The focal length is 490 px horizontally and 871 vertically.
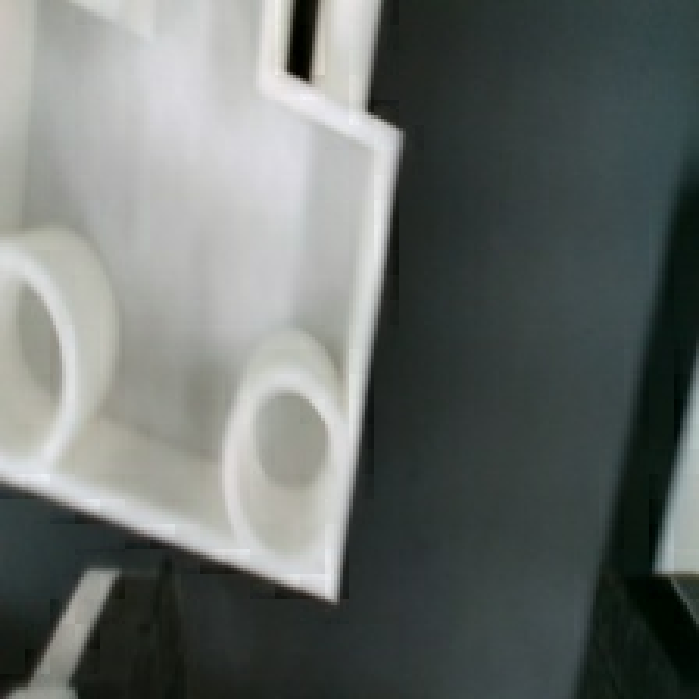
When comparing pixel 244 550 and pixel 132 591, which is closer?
pixel 132 591

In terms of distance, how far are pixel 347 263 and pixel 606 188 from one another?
0.082 metres

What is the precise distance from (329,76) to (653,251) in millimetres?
108

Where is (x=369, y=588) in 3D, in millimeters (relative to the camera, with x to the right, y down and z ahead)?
(5, 46, 164)

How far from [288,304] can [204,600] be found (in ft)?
0.204

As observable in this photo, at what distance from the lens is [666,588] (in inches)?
2.98

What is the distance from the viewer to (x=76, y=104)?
14.0 centimetres

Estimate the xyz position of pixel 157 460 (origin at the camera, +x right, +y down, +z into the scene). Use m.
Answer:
(-0.057, 0.019, 0.142)

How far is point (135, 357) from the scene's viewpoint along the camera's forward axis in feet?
0.487

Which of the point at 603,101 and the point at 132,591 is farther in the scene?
the point at 603,101

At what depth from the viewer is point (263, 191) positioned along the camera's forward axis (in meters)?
0.145

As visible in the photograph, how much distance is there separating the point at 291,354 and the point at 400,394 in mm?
42

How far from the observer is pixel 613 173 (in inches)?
6.03

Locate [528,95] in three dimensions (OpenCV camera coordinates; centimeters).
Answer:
(5.2, -4.2, 14.9)

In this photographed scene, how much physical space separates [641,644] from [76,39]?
155 mm

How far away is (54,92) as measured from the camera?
139 millimetres

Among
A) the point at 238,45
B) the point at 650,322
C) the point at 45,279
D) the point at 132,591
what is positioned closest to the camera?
the point at 132,591

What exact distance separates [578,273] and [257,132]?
0.102 metres

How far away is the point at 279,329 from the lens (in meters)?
0.150

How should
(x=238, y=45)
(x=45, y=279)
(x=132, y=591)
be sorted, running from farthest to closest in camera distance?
(x=238, y=45) → (x=45, y=279) → (x=132, y=591)

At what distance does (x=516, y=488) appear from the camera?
16.4cm

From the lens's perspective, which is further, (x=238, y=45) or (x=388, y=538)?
(x=388, y=538)

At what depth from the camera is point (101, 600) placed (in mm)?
74
